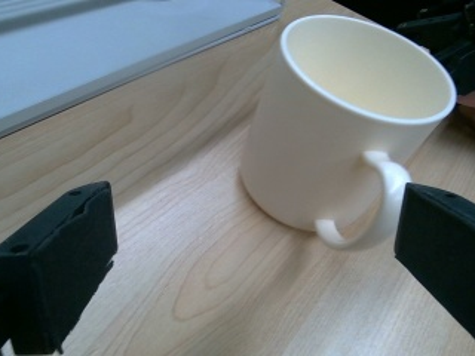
the cream mug at column 359, row 92 - width	7.1 centimetres
est. length of the cream mug at column 359, row 92	11.4 centimetres
sensor-to-cream mug at column 359, row 92 distance	18.8 centimetres
